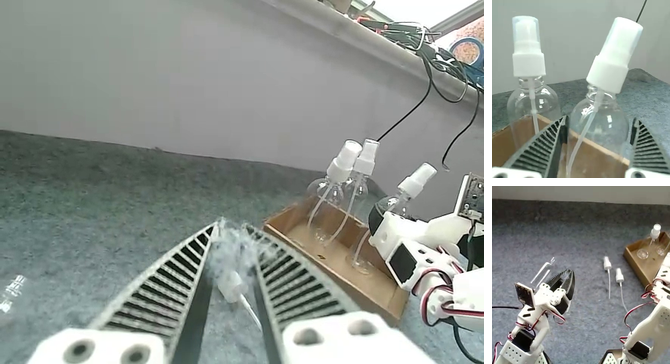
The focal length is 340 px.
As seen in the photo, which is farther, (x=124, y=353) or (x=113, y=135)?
(x=113, y=135)

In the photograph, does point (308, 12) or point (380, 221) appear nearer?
point (380, 221)

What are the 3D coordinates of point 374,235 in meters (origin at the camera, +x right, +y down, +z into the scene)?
(0.143, 0.057, 0.372)

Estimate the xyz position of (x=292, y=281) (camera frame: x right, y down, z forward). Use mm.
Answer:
(15, 29, 99)

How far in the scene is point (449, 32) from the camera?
146.7cm

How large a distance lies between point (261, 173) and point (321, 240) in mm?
168

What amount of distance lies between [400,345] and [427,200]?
95.1 centimetres

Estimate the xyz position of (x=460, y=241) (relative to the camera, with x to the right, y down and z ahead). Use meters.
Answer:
(0.196, 0.054, 0.308)

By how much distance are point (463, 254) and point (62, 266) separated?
0.344 metres

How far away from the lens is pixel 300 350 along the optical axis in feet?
0.242

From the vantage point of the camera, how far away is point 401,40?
0.590 meters

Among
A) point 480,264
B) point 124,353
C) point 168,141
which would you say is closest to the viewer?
point 124,353

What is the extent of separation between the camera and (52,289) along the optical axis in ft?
0.810

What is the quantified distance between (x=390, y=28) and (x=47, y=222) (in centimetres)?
60.0

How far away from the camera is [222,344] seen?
0.261m

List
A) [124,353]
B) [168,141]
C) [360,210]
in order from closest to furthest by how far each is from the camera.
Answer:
[124,353] < [168,141] < [360,210]

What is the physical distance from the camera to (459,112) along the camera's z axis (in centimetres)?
73.9

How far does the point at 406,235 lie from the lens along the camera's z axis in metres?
0.327

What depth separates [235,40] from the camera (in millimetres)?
454

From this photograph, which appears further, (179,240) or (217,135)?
(217,135)

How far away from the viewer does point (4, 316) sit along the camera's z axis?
0.713ft

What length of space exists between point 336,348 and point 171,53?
0.424 meters

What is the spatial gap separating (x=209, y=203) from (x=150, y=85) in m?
0.170
